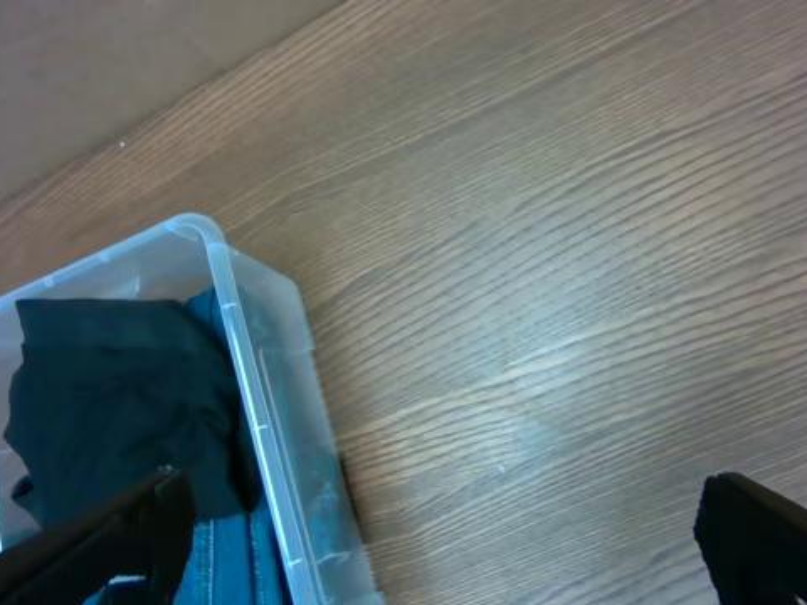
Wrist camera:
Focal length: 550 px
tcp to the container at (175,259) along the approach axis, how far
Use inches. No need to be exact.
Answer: About 12 inches
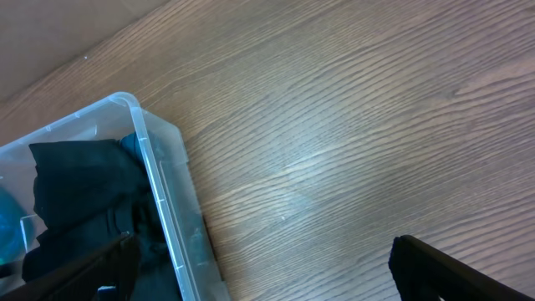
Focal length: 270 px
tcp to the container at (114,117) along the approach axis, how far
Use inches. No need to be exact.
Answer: About 12 inches
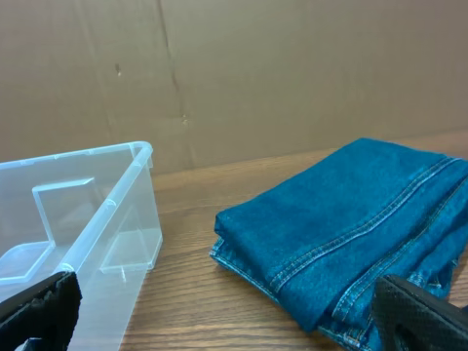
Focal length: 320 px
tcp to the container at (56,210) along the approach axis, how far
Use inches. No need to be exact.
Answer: About 12 inches
